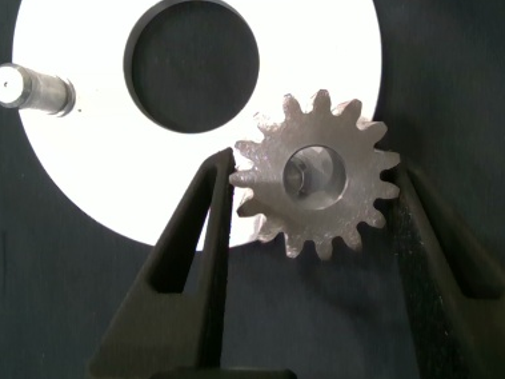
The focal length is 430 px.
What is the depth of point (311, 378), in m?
0.17
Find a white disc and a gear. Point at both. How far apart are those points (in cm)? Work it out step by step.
White disc: at (121, 163), depth ≈ 15.9 cm
Gear: at (315, 183), depth ≈ 10.8 cm
Offset across the image ≈ 6.6 cm
Depth offset = 15.9 - 10.8 = 5.1 cm
Straight-line distance = √(offset across the image² + depth offset²) = √(6.6² + 5.1²) = 8.3 cm
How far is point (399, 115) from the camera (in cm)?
16.0
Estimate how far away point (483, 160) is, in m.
0.16
